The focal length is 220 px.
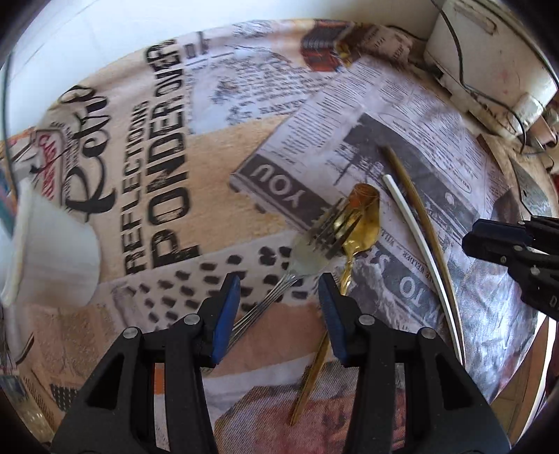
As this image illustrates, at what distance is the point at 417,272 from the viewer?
138mm

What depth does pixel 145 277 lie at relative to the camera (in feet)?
0.44

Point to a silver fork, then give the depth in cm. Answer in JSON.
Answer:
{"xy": [314, 241], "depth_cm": 14.5}

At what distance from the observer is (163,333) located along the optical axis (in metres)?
0.07

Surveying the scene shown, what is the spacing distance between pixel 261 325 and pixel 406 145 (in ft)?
0.67

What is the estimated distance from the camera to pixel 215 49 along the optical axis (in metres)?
0.20

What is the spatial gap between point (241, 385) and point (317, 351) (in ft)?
0.19

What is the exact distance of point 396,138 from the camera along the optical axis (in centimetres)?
17.7

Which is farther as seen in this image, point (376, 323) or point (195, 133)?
point (195, 133)

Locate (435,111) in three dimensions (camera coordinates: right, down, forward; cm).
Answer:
(21.0, -15.3, 20.2)

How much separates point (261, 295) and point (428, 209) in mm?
156

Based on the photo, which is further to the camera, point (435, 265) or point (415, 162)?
point (415, 162)

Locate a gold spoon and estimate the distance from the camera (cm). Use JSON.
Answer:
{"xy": [360, 217], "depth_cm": 14.1}

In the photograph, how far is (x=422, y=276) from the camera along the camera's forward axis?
13.7 cm

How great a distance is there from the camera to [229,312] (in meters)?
0.09

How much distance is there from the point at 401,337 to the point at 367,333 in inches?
0.71

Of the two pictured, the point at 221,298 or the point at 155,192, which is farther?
the point at 155,192

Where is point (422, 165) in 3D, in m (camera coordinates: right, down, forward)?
(0.138, -0.058, 0.169)

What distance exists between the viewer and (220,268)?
0.14 m
